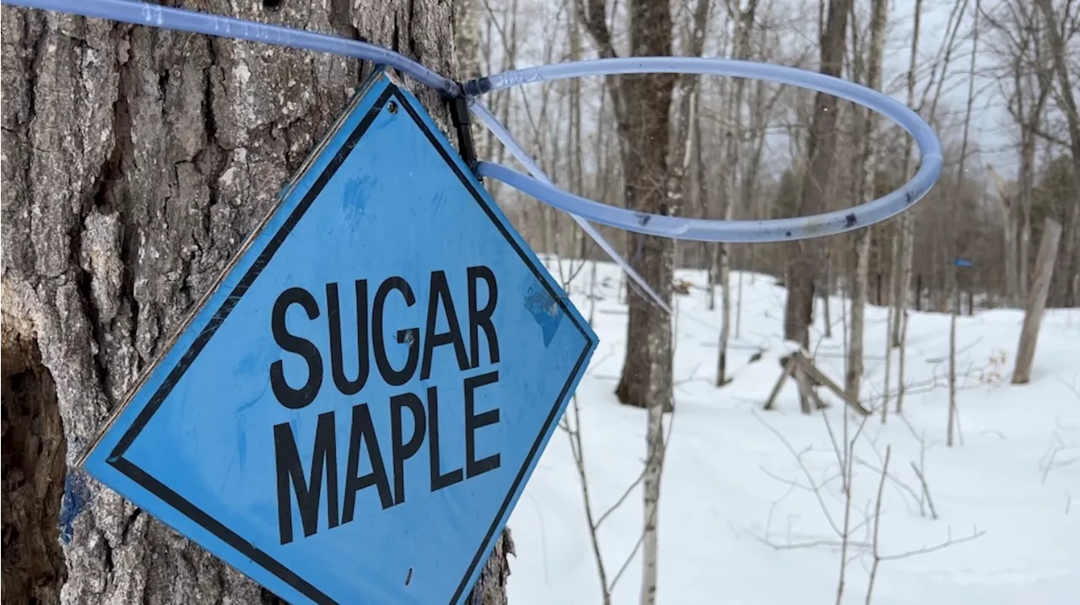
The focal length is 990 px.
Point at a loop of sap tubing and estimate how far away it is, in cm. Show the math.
Pixel: (721, 226)
Edges: (466, 93), (938, 170)
Size in the image = √((938 − 466)² + (170 − 93)²) = 478 px
Physical size ≈ 25.0 cm
Distance = focal length × physical size / size in the image = 990 × 25.0 / 478 = 51.8 cm
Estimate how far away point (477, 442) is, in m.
0.53
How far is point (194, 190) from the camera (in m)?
0.45
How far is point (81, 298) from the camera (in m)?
0.44
